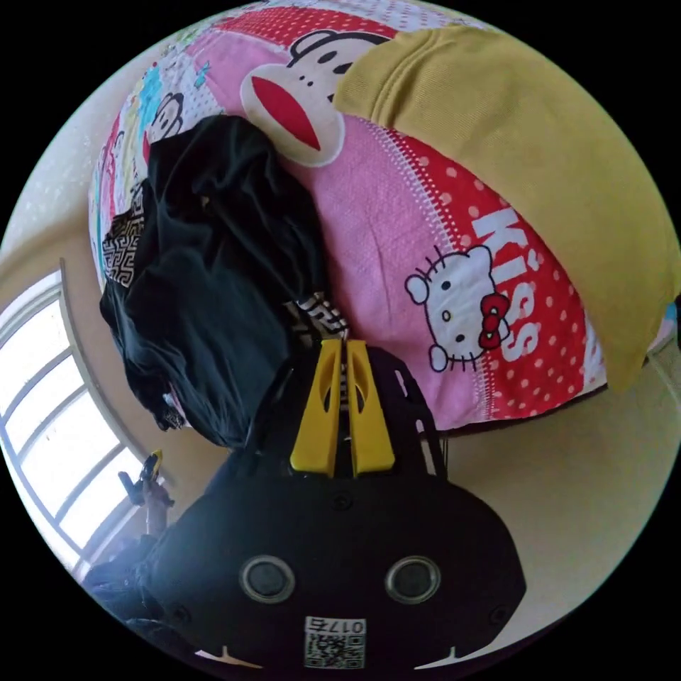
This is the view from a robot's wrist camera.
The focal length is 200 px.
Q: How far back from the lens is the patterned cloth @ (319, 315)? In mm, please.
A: Around 176 millimetres
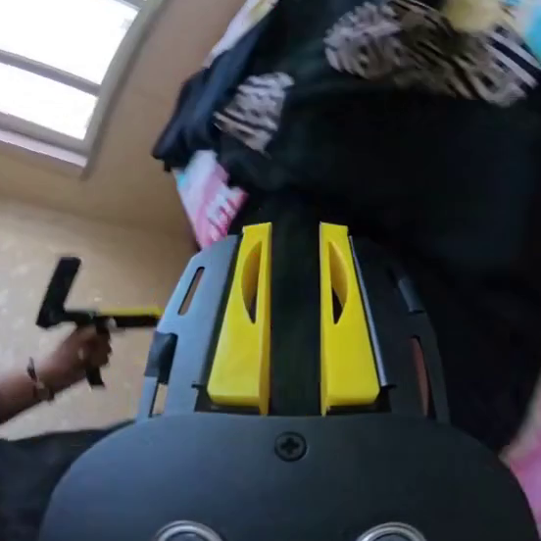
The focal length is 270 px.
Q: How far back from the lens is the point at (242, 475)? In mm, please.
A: Around 45 millimetres
